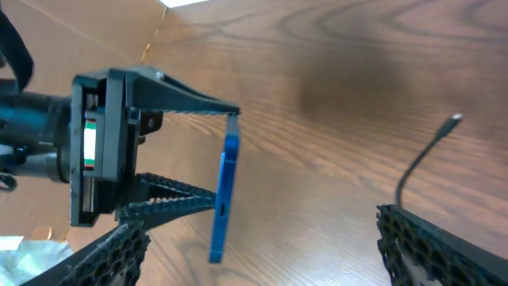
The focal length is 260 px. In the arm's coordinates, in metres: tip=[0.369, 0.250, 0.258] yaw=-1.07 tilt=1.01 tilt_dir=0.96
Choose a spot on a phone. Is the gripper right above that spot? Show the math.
Phone: pixel (232, 141)
Spot straight below the gripper: (386, 254)
Offset right in the image: about -0.014 m
Offset up in the image: about 0.044 m
Image right, in the arm's axes = (cos(yaw), sin(yaw)) = (cos(-1.07), sin(-1.07)) = (0.480, -0.877)
Image up, in the arm's axes = (-sin(yaw), cos(yaw)) = (0.877, 0.480)
Move = offset right * image right + offset up * image up = -0.014 * (0.480, -0.877) + 0.044 * (0.877, 0.480) = (0.032, 0.033) m
Target = tip + move = (0.369, 0.250) + (0.032, 0.033) = (0.401, 0.283) m
Distance to move = sqrt(0.032^2 + 0.033^2) = 0.046 m
Lined up (within 0.02 m)? 0.046 >= 0.02, so no
